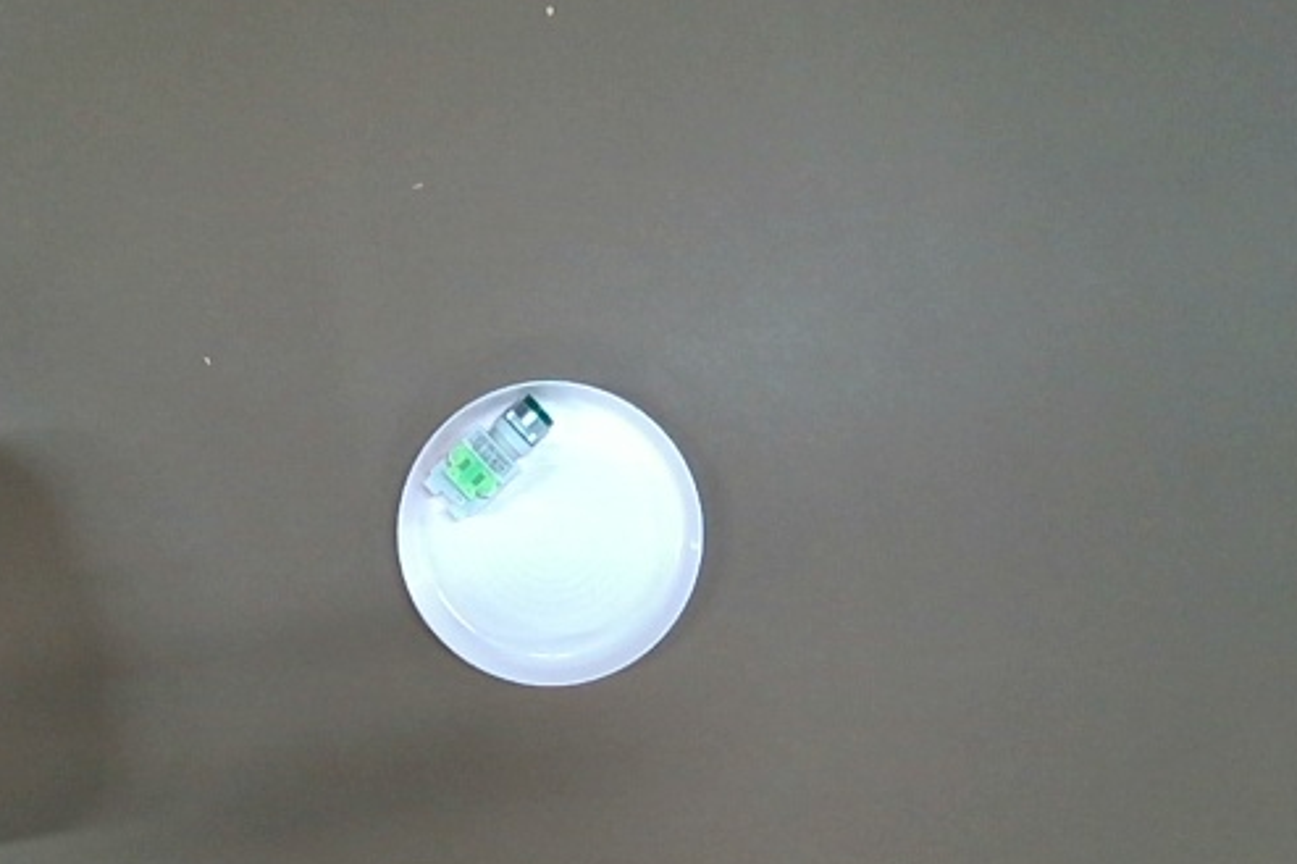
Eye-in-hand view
Hey, how wide's the plate seen at (x=555, y=586)?
1) 92 mm
2) 186 mm
3) 131 mm
-> 2) 186 mm
I'd like the distance from the camera to the plate seen at (x=555, y=586).
1) 631 mm
2) 2002 mm
3) 1363 mm
4) 928 mm
-> 1) 631 mm
